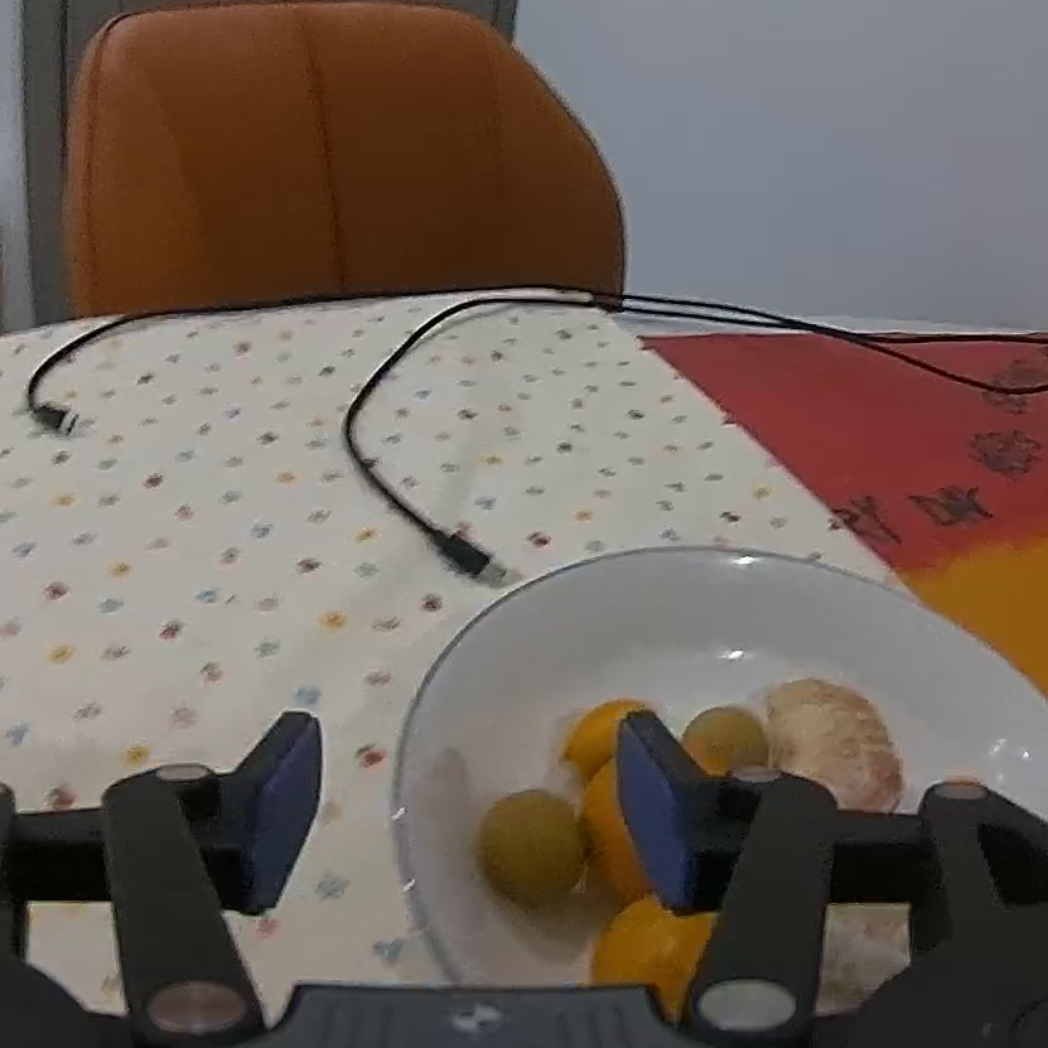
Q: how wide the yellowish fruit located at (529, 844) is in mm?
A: 25mm
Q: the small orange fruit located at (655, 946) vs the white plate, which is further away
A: The white plate
